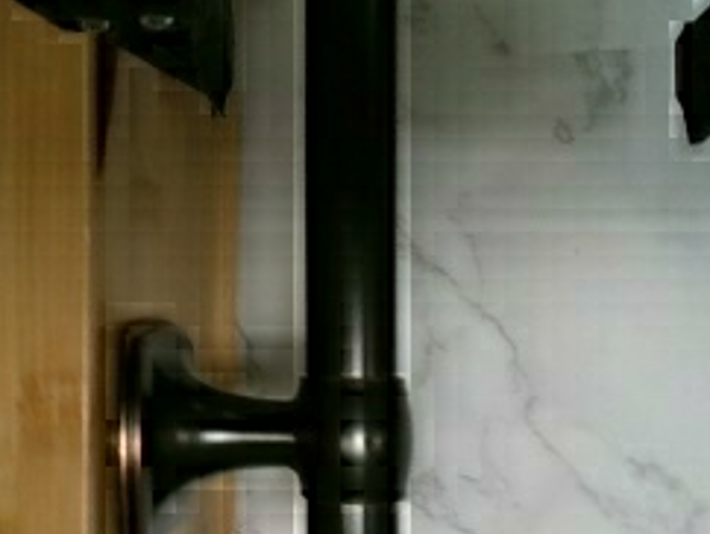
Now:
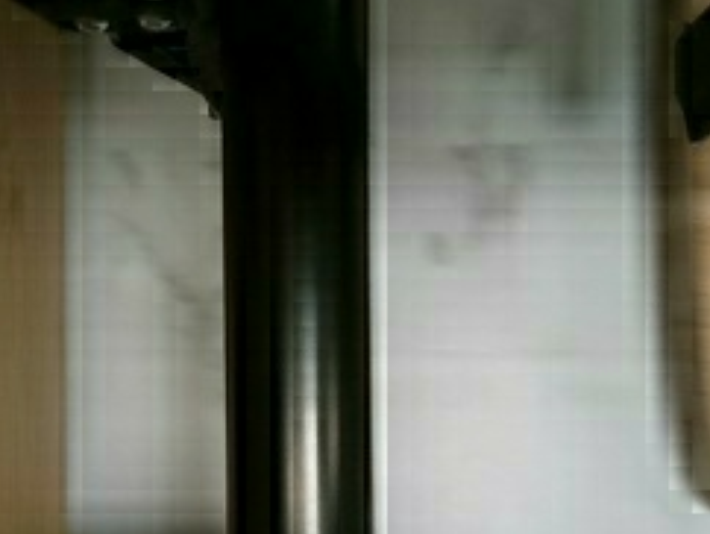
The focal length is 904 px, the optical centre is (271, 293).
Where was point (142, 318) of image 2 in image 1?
hidden
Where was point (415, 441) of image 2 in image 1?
[545, 281]
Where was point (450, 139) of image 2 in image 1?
[570, 47]
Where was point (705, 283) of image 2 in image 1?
out of view
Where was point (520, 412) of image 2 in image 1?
[631, 256]
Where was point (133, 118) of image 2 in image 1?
hidden
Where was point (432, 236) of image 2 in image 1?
[557, 122]
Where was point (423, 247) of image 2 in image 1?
[550, 132]
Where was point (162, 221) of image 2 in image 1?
hidden
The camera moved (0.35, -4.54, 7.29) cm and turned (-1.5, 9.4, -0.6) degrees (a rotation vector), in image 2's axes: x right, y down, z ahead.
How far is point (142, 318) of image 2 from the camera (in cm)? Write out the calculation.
Match in image 1: hidden, so can't triangulate
Depth ≈ 21.6 cm
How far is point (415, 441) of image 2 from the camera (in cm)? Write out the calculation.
Match in image 1: (545, 281)
Lens distortion: small
With the camera's turn undone = (545, 281) rotated by (1.5, -9.4, 0.6) degrees = (390, 260)
Disparity in y = 260 - 441 = -181 px
Pixels from centre = 260 - 293 = -33 px
Depth = (focal length × move down - pixels from centre × move ahead) / disparity = (904 × (-4.54) - (-33) × 7.29) / (-181) = (-4104.16 - (-240.57)) / (-181) = -3863.59 / (-181) = 21.3 cm
